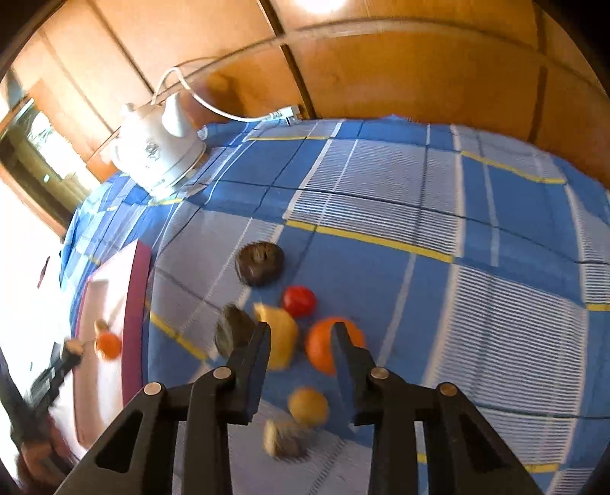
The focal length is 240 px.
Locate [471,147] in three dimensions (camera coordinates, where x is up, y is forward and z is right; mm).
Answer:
(153, 213, 221)

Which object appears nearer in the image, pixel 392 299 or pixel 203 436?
pixel 203 436

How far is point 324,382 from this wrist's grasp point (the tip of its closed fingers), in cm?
5.9

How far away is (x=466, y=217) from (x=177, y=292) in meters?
0.30

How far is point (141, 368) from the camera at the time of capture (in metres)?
0.20

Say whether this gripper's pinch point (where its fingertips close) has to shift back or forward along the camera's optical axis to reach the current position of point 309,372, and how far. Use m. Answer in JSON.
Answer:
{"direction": "forward", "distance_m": 0.034}

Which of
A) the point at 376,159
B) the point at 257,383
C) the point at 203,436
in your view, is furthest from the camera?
the point at 376,159

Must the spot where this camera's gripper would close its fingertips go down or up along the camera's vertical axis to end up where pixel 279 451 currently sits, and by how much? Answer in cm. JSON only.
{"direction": "down", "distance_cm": 7.9}

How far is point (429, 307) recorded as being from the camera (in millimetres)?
159

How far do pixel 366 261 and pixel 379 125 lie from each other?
222 mm

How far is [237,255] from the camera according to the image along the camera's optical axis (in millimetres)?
212

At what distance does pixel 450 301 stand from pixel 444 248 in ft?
0.16

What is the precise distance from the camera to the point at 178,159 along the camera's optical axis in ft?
1.10

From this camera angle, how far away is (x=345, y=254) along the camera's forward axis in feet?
0.67

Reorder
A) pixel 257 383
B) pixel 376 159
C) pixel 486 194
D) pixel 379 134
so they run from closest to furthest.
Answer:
pixel 257 383 < pixel 486 194 < pixel 376 159 < pixel 379 134

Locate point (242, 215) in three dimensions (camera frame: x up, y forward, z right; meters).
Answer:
(0.060, 0.266, -0.068)

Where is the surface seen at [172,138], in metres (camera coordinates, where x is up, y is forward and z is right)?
(0.214, 0.307, -0.214)

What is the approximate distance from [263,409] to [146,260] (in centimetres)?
25.4

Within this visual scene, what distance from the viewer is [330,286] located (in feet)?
0.64

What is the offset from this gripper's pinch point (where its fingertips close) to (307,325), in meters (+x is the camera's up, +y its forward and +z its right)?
(-0.011, 0.053, 0.004)

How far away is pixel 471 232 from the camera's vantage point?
17.1cm

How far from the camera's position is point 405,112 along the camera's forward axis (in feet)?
0.92

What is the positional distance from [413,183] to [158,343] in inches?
11.86

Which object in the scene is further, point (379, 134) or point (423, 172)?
point (379, 134)

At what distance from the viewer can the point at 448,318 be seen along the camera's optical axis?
0.15 metres

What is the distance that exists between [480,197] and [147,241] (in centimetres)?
45.2
